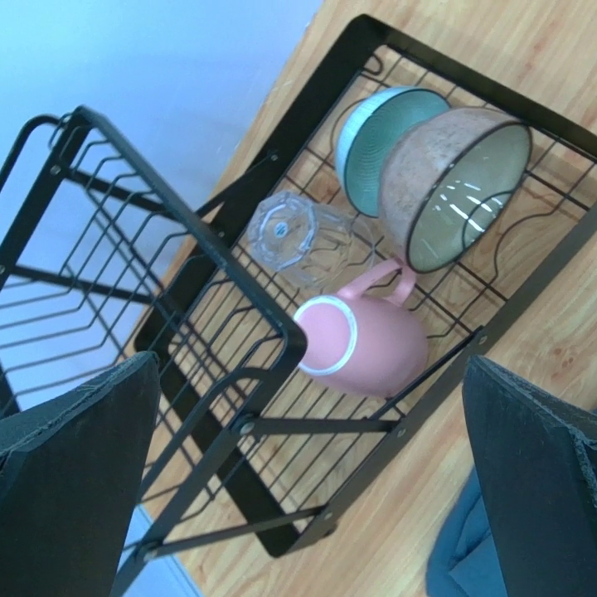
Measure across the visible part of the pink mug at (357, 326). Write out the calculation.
Physical span ≈ 8.8 cm
Opposite edges: (348, 283), (372, 397)
Span in the image = √((372 − 348)² + (397 − 283)²) = 116 px
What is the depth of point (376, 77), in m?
0.539
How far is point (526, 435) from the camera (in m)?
0.104
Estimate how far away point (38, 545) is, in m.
0.084
